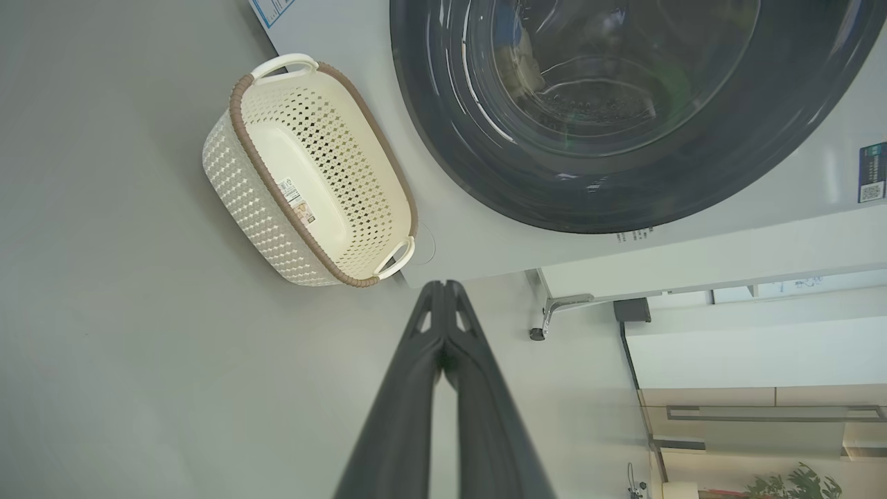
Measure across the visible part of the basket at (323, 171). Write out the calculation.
Actual size ≈ 25.3 cm
Edges: (239, 226), (382, 134)
Apparent size = √((382 − 239)² + (226 − 134)²) = 170 px
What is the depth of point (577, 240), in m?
0.51
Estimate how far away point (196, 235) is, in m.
0.41
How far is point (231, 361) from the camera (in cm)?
41.3
